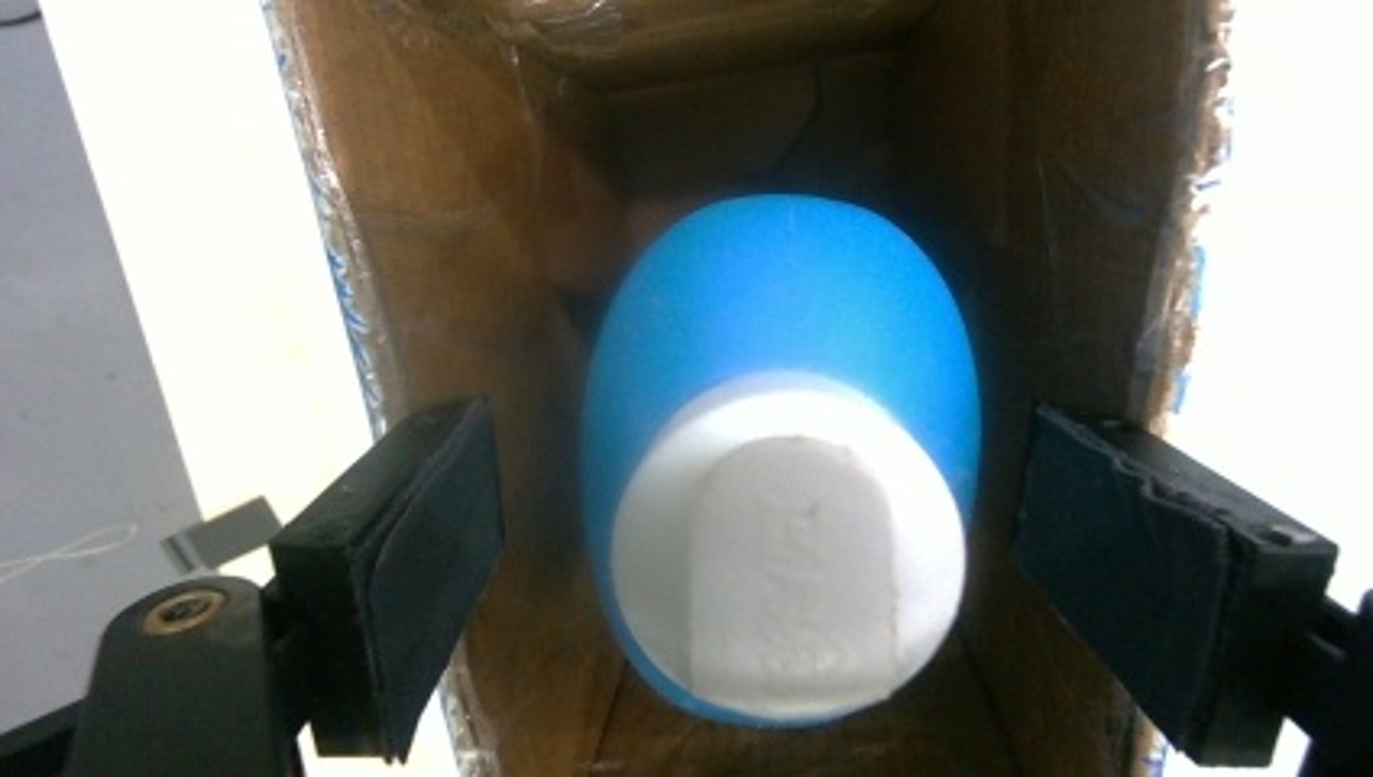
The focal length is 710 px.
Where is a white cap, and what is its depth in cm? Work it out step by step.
Pixel: (788, 539)
Edge pixels: (661, 438), (914, 670)
Apparent span = sqrt((914 - 661)**2 + (670 - 438)**2) = 343 px
True span ~ 3.0 cm
Depth = focal length * true span / apparent span = 710 * 3.0 / 343 = 6.2 cm
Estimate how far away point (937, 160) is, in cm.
17.3
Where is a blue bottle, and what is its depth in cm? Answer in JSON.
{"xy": [785, 428], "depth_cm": 5.6}
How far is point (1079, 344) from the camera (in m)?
0.10
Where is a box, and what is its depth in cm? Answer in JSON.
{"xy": [526, 124], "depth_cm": 14.8}
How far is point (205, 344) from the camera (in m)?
0.29
